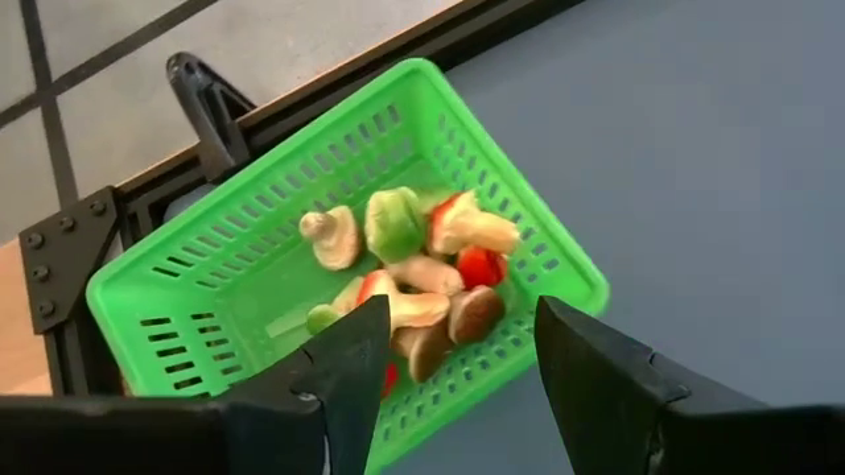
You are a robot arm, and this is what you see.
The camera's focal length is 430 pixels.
<question>How far should I advance the hand so its fingertips are level with the green basket located at (198, 329), in cm? Reply in plain English.</question>
<answer>It's 7 cm.</answer>
<question>Tell me if the green basket located at (198, 329) is further right than the fingers. Return a boolean.</question>
<answer>false</answer>
